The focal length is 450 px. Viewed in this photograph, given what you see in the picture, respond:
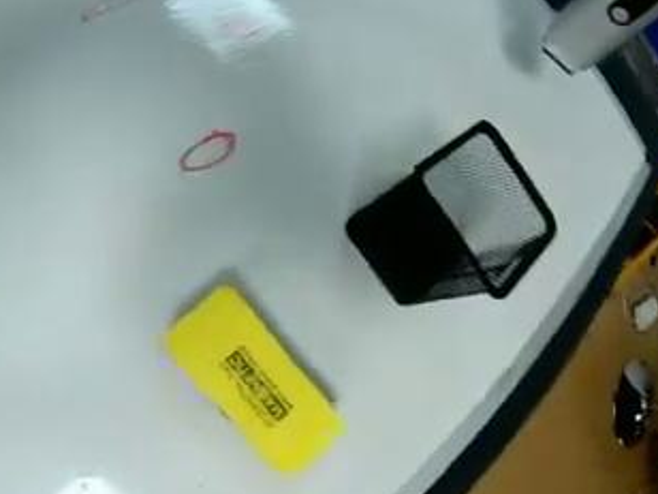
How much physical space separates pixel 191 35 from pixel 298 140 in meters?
0.117

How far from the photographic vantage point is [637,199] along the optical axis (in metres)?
0.473

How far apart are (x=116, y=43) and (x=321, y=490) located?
342 millimetres

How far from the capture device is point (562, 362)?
359 millimetres

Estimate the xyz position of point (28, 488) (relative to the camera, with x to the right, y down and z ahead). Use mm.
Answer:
(-177, 133, 192)

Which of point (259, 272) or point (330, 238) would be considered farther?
point (330, 238)

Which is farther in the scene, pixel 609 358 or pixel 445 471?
pixel 609 358

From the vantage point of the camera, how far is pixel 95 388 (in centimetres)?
22.4

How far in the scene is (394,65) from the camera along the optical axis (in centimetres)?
36.1

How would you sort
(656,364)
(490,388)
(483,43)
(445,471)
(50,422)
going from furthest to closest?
1. (656,364)
2. (483,43)
3. (490,388)
4. (445,471)
5. (50,422)

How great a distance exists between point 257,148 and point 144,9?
0.496 ft

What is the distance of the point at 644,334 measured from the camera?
5.462ft

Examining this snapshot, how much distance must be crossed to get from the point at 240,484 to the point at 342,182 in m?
0.210

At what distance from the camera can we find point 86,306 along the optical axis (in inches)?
9.19

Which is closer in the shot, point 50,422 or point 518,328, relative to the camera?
point 50,422

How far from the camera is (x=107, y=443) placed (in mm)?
218

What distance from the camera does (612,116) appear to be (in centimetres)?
49.5

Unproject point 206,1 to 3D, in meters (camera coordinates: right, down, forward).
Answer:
(-0.090, -0.202, 0.314)

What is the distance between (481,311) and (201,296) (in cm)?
20.8

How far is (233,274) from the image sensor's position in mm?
270

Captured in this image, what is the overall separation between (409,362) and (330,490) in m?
0.102

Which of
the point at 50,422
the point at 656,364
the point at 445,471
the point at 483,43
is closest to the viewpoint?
the point at 50,422

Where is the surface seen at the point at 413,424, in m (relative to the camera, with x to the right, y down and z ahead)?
(0.060, 0.120, 0.290)
